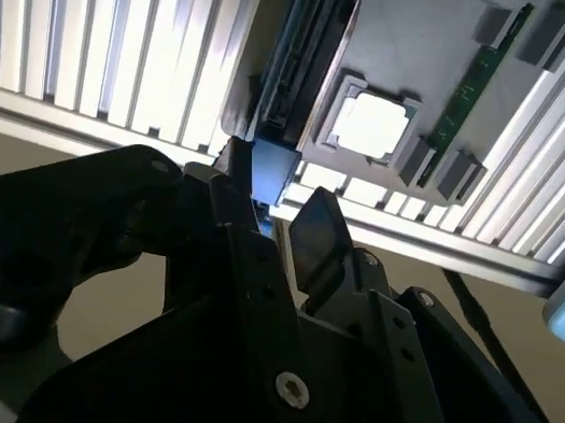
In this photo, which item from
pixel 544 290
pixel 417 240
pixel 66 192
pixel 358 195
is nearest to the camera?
pixel 66 192

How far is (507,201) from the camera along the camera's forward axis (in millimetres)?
376

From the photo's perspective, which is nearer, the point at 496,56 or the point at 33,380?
the point at 33,380

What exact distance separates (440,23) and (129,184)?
27.3 cm

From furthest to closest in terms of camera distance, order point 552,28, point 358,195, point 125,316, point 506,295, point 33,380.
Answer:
1. point 125,316
2. point 506,295
3. point 358,195
4. point 552,28
5. point 33,380

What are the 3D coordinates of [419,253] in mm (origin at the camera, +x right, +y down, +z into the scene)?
(126, 39, 400)

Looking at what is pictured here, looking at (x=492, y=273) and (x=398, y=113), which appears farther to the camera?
(x=492, y=273)

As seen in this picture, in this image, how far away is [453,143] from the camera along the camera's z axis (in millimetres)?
306

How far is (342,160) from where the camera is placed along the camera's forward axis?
1.104 feet

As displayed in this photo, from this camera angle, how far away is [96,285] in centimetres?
143.5

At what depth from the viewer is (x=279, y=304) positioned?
3.05 inches

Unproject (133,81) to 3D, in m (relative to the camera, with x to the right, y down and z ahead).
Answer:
(-0.109, -0.095, 0.305)

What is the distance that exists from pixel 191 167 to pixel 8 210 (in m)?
0.054

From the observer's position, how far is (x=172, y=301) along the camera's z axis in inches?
3.81

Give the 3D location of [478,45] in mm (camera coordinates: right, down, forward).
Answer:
(136, -115, 299)

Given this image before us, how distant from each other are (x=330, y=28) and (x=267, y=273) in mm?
105

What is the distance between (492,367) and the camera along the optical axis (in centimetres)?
9.4

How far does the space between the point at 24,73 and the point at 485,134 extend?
1.150ft

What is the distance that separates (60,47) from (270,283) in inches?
11.48

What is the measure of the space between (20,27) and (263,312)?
12.16 inches

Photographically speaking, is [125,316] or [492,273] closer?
[492,273]

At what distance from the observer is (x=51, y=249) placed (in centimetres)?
6.7

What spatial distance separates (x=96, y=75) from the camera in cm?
30.2
